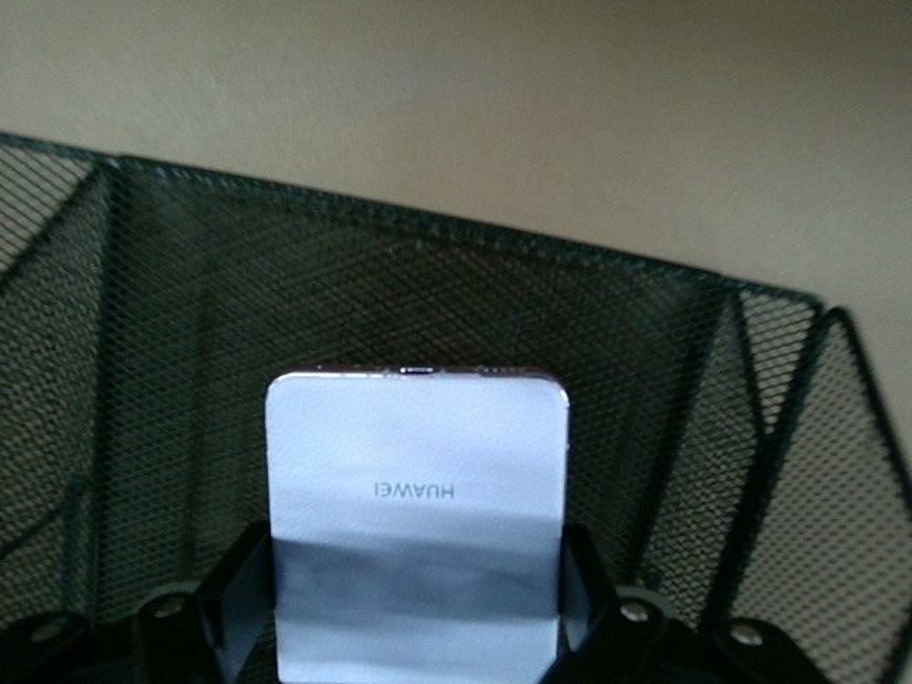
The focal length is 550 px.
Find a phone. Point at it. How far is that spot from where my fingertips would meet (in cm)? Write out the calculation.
Where the fingertips would meet: at (423, 544), depth: about 16.4 cm
Phone: at (416, 478), depth: about 14.3 cm
Forward = object depth - fingertip depth = 14.3 - 16.4 = -2.1 cm
Right of the fingertips: about 0.0 cm
Down from the fingertips: about -2.5 cm
Distance = sqrt(forward^2 + right^2 + down^2) = sqrt((-2.1)^2 + 0.0^2 + (-2.5)^2) = 3.3 cm
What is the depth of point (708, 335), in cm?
22.4
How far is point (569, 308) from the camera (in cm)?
21.9
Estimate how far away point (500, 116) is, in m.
0.204
